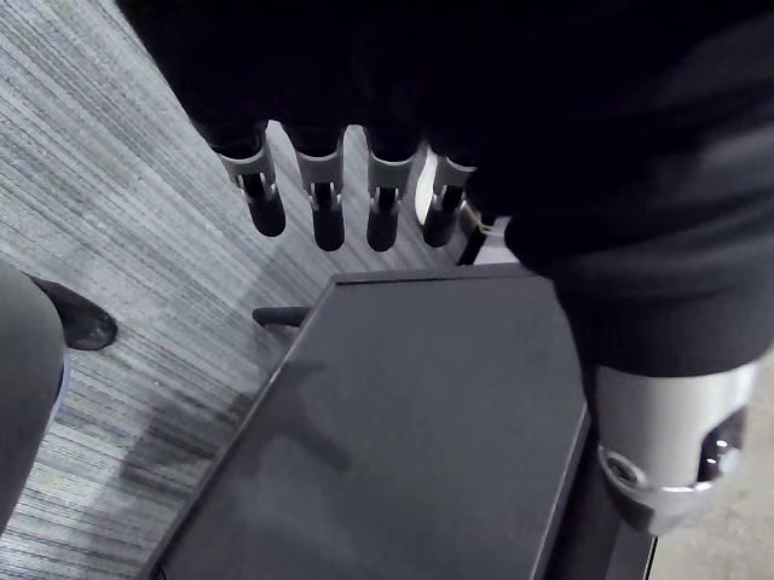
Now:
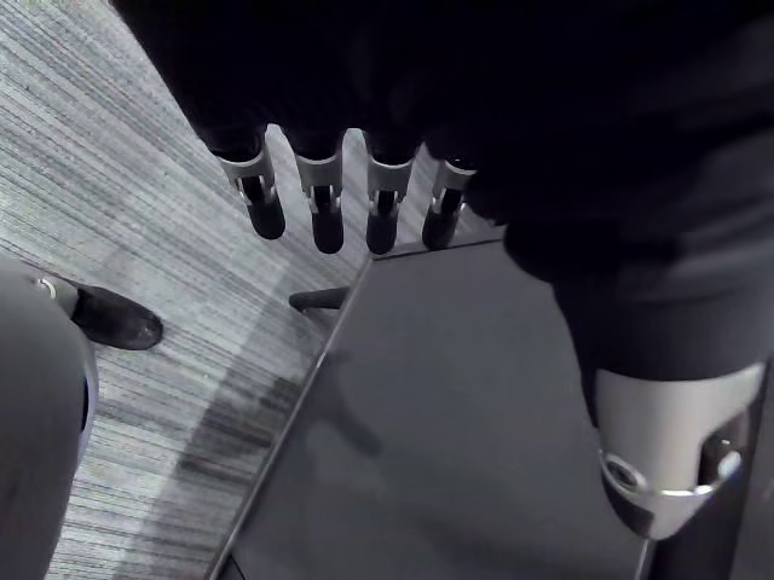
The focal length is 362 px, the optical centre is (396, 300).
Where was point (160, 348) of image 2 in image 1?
[111, 350]
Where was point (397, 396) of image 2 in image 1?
[345, 415]
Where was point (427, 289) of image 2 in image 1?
[384, 315]
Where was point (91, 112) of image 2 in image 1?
[70, 111]
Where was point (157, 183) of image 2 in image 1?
[130, 186]
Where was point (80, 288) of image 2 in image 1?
[35, 281]
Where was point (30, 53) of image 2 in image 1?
[16, 47]
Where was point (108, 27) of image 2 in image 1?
[99, 32]
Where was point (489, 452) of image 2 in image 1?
[421, 471]
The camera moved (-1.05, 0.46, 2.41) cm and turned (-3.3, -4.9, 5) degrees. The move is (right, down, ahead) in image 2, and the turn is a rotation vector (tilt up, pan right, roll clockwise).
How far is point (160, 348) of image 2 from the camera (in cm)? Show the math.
Same point in image 1: (111, 350)
Lens distortion: small
Corrected for the turn = (111, 350) rotated by (3.3, 4.9, -5) degrees = (164, 348)
Parallax in x = 164 - 160 = 4 px, too small to triangulate
Depth by eye ≈ 53.0 cm
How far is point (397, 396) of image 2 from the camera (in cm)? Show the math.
Same point in image 1: (345, 415)
Lens distortion: small
Corrected for the turn = (345, 415) rotated by (3.3, 4.9, -5) degrees = (386, 394)
Parallax in x = 386 - 397 = -11 px
Pixels from centre = 386 - 396 = -10 px
Depth = (focal length * move right - pixels from centre * move ahead) / parallax = (362 * (-1.05) - (-10) * 2.41) / (-11) = (-380.1 - (-24.1)) / (-11) = -356 / (-11) = 32.4 cm
